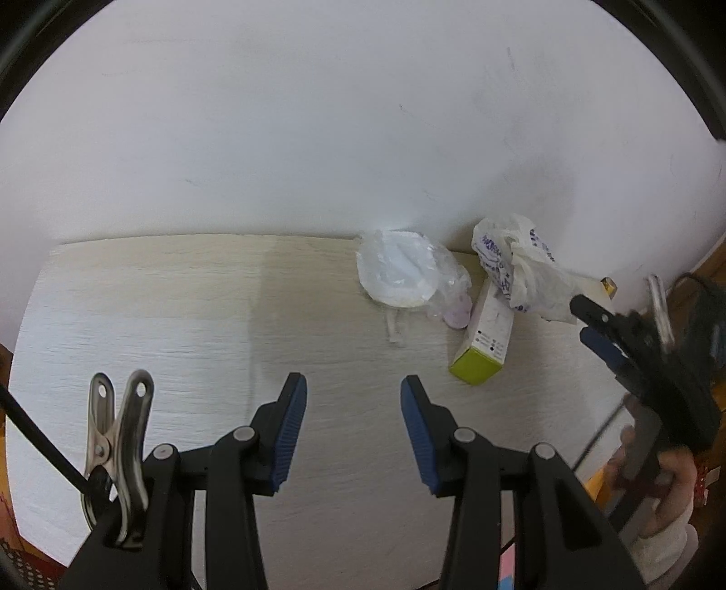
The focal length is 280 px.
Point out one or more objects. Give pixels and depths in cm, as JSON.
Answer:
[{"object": "carton", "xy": [488, 338], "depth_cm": 25.0}]

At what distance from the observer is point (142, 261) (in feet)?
0.78

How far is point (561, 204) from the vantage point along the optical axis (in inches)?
12.18

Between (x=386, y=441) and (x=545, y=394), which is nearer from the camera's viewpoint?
(x=386, y=441)

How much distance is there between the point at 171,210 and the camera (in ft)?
0.77

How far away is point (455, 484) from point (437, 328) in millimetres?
239

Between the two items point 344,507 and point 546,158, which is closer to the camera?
point 344,507

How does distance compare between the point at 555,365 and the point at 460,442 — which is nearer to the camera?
the point at 460,442

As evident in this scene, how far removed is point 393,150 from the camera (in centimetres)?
23.0

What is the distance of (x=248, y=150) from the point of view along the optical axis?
8.03 inches

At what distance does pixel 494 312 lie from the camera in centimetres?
27.4

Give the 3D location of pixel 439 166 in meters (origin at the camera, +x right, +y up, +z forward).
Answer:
(0.084, 0.145, 0.251)

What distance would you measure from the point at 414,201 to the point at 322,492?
0.980 ft

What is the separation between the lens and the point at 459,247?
36.4 centimetres

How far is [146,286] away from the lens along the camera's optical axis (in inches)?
8.99

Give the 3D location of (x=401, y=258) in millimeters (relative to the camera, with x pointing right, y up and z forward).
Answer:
(49, 56, 307)

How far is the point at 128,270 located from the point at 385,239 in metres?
0.30

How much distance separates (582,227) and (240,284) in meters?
0.53
